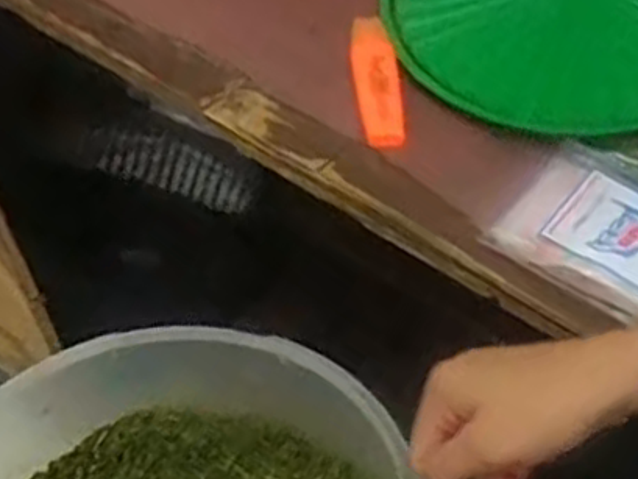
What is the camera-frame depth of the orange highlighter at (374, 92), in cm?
56.6
